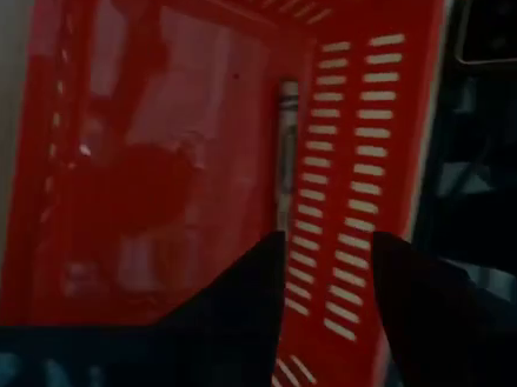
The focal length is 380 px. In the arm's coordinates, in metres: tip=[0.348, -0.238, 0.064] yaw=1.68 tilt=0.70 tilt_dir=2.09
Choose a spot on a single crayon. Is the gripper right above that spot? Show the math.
Single crayon: pixel (287, 149)
Spot straight below the gripper: (230, 218)
Offset right in the image ~ 0.022 m
Offset up in the image ~ 0.029 m
Image right, in the arm's axes = (cos(yaw), sin(yaw)) = (cos(1.68), sin(1.68)) = (-0.109, 0.994)
Image up, in the arm's axes = (-sin(yaw), cos(yaw)) = (-0.994, -0.109)
Move = offset right * image right + offset up * image up = 0.022 * (-0.109, 0.994) + 0.029 * (-0.994, -0.109) = (-0.031, 0.019) m
Goal = tip + move = (0.348, -0.238) + (-0.031, 0.019) = (0.317, -0.219) m
Distance to move = sqrt((-0.031)**2 + 0.019**2) = 0.036 m
Lined up (within 0.02 m)? 0.036 >= 0.02, so no
